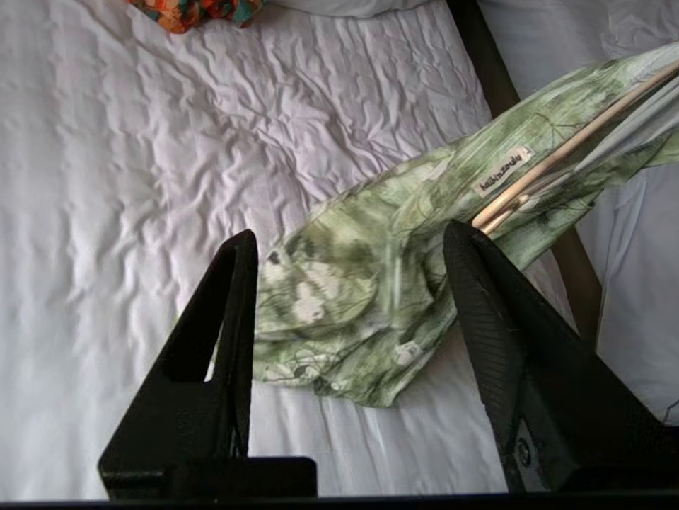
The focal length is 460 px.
From this vantage point, how far off is the surface at (192, 178)? ~70.7cm
quick check: the surface at (644, 241) or the surface at (279, 35) closer to cam? the surface at (279, 35)
Is the surface at (145, 38) less than 50cm out from the lens? no
Find the distance between the surface at (644, 33) and the surface at (145, 38). ~157.9cm
